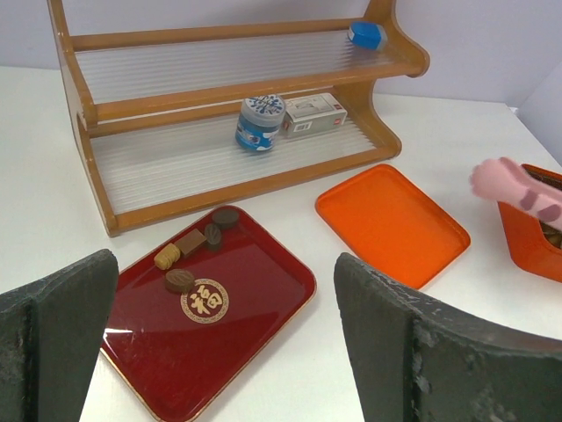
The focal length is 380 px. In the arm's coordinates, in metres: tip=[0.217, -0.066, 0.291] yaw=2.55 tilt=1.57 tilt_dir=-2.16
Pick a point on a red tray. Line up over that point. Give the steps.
Red tray: pixel (179, 353)
Where the gripper would land: (174, 412)
Gap right in the image ≈ -0.001 m
Gap up in the image ≈ 0.056 m
Image right, in the arm's axes = (cos(yaw), sin(yaw)) = (cos(2.55), sin(2.55)) = (-0.830, 0.558)
Image up, in the arm's axes = (-sin(yaw), cos(yaw)) = (-0.558, -0.830)
Move = gap right × image right + gap up × image up = -0.001 × (-0.830, 0.558) + 0.056 × (-0.558, -0.830) = (-0.030, -0.047) m
New position = tip + move = (0.217, -0.066) + (-0.030, -0.047) = (0.187, -0.113) m
Distance to move = √((-0.030)² + (-0.047)²) = 0.056 m
Lined up to begin with (within 0.02 m)? 0.056 ≥ 0.02, so no
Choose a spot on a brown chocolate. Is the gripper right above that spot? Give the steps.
Brown chocolate: pixel (179, 279)
Where the gripper would land: (174, 412)
Gap right in the image ≈ -0.012 m
Gap up in the image ≈ 0.138 m
Image right, in the arm's axes = (cos(yaw), sin(yaw)) = (cos(2.55), sin(2.55)) = (-0.830, 0.558)
Image up, in the arm's axes = (-sin(yaw), cos(yaw)) = (-0.558, -0.830)
Move = gap right × image right + gap up × image up = -0.012 × (-0.830, 0.558) + 0.138 × (-0.558, -0.830) = (-0.067, -0.121) m
New position = tip + move = (0.217, -0.066) + (-0.067, -0.121) = (0.150, -0.187) m
Distance to move = √((-0.067)² + (-0.121)²) = 0.138 m
Lined up (within 0.02 m)? 0.138 ≥ 0.02, so no
